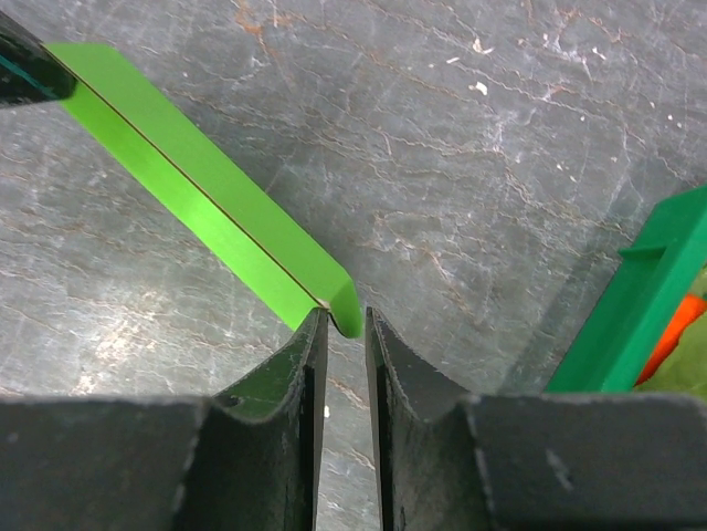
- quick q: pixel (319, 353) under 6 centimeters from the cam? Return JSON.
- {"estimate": false}
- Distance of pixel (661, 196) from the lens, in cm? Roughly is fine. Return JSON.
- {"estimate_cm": 25}
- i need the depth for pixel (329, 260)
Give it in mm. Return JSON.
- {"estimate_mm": 151}
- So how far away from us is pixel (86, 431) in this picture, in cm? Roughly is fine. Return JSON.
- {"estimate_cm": 3}
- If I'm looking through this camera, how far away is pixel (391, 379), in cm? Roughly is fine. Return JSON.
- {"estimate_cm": 9}
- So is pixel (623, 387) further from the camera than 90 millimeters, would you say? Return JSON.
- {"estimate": true}
